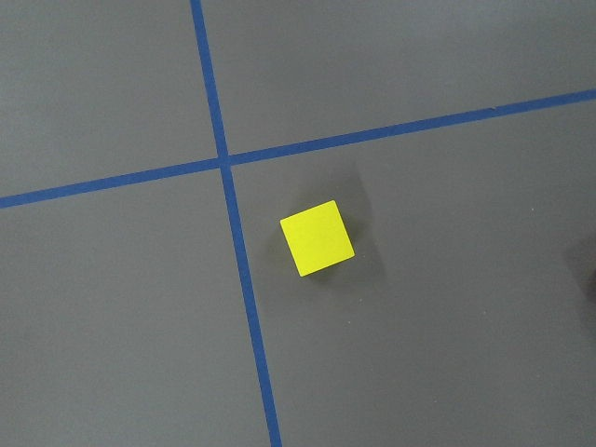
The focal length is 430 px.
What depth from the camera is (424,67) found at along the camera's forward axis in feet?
1.40

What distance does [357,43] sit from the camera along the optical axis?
424 millimetres

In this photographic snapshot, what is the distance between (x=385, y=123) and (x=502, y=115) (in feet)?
0.39

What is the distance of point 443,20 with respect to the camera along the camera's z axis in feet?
1.41

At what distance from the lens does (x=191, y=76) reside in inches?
16.42

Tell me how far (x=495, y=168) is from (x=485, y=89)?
3.09 inches

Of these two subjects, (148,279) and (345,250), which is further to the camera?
(148,279)

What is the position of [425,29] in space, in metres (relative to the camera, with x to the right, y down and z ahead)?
(0.126, -0.194, 0.427)

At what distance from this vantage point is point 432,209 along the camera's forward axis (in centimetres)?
42.0

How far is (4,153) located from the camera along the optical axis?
0.41 metres

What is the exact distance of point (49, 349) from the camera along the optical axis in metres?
0.40

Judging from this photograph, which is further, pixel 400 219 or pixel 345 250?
pixel 400 219

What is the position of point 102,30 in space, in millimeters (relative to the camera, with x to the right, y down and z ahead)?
(-188, -188, 416)

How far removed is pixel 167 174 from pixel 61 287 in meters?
0.14

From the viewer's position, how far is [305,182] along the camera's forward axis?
1.367 feet

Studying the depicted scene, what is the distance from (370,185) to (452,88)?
127 millimetres

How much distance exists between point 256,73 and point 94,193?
0.19 m

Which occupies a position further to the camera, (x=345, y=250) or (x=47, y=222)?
(x=47, y=222)

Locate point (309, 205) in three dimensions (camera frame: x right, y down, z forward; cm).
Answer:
(1.1, -1.9, 41.6)

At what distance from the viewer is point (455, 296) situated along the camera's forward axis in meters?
0.42

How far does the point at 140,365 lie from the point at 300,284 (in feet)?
0.55
